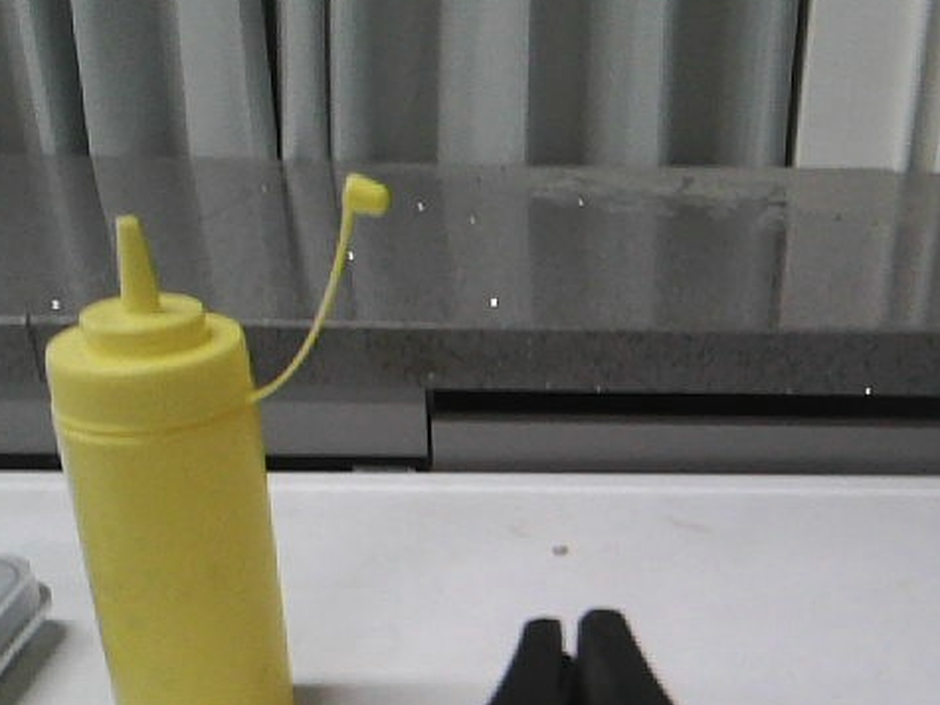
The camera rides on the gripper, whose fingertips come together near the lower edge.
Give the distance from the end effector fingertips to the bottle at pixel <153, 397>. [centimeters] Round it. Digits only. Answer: 23
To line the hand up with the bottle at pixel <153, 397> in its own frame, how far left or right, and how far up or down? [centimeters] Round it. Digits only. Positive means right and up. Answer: (-13, -3)
